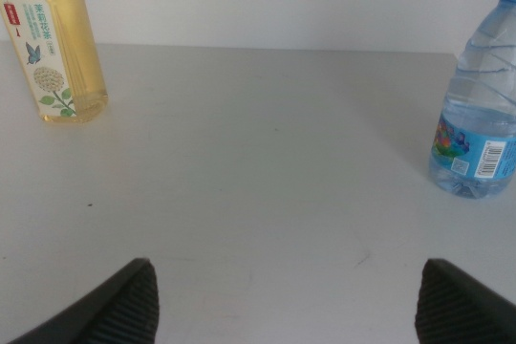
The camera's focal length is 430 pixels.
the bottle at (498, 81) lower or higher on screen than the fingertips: higher
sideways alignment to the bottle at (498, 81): right: 14.9 cm
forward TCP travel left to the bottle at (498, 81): 19.7 cm
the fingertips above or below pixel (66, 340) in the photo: above
